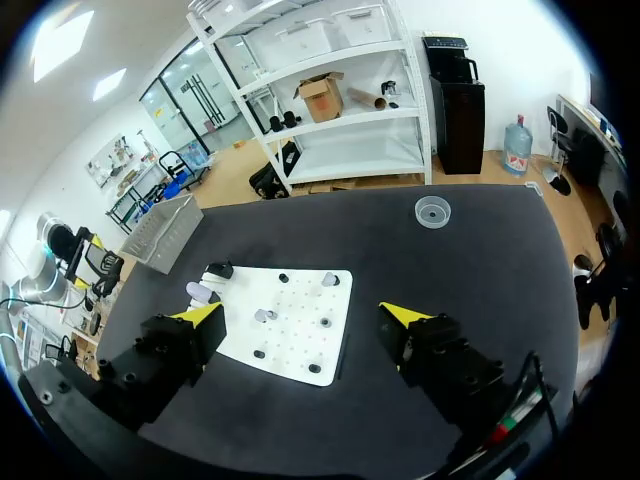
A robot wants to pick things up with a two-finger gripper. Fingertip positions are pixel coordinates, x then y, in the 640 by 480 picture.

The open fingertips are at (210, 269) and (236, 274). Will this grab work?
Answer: Yes

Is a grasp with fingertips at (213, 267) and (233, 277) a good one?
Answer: Yes

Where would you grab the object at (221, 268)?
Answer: [[217, 282], [228, 260]]

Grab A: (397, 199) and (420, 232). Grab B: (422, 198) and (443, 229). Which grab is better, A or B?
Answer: B

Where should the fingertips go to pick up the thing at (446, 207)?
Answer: [[409, 209], [455, 215]]

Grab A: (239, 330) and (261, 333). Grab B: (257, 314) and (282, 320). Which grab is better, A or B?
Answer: B

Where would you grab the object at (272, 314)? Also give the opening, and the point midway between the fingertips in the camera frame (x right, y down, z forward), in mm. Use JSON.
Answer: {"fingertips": [[266, 340], [272, 297]], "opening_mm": 66, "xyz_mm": [-54, 119, 276]}

